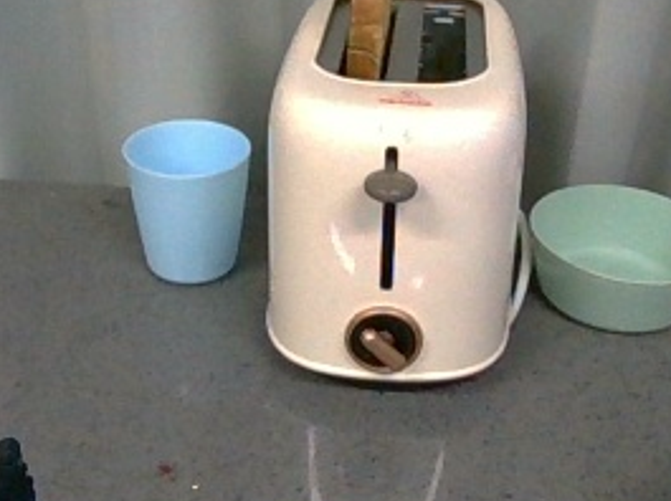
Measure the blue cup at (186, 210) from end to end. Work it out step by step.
Physical size ≈ 10.9 cm
Endpoints: (186, 120), (186, 282)
Size in the image = 282 - 120 = 162 px
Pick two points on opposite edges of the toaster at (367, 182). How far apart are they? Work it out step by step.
Physical size ≈ 12.5 cm
Endpoints: (268, 181), (519, 184)
Size in the image = √((519 - 268)² + (184 - 181)²) = 251 px
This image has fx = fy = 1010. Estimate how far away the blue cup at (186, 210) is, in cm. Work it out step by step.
Distance from the camera = focal length × physical size / size in the image = 1010 × 10.9 / 162 = 68.0 cm
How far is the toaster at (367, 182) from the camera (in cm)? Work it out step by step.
Distance from the camera = focal length × physical size / size in the image = 1010 × 12.5 / 251 = 50.3 cm
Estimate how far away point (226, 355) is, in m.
0.591
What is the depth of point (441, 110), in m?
0.480
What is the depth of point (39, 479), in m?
0.496
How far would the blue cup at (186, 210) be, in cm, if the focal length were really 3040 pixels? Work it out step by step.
Distance from the camera = focal length × physical size / size in the image = 3040 × 10.9 / 162 = 204.5 cm
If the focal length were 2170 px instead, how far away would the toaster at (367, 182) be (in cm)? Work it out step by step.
Distance from the camera = focal length × physical size / size in the image = 2170 × 12.5 / 251 = 108.1 cm
